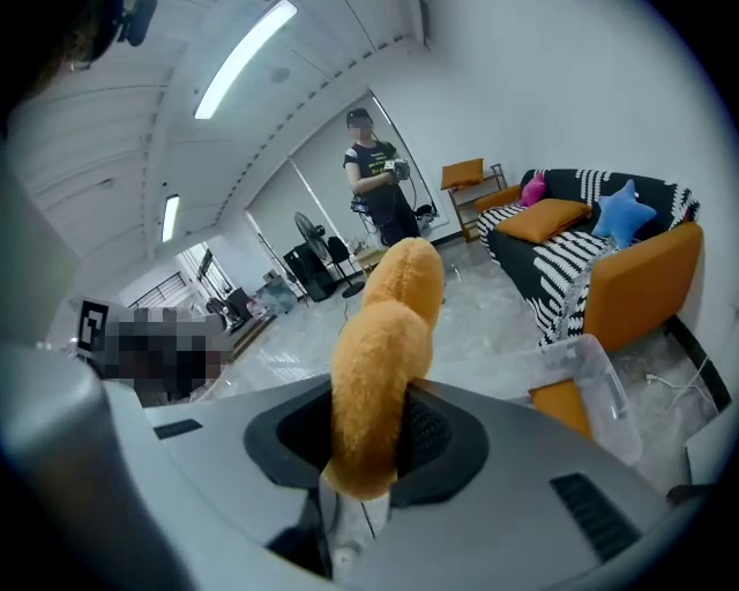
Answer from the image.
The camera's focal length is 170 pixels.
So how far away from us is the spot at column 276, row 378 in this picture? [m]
1.58
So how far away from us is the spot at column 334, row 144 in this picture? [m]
2.21
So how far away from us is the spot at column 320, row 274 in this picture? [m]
2.96
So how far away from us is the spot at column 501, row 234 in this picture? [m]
1.06
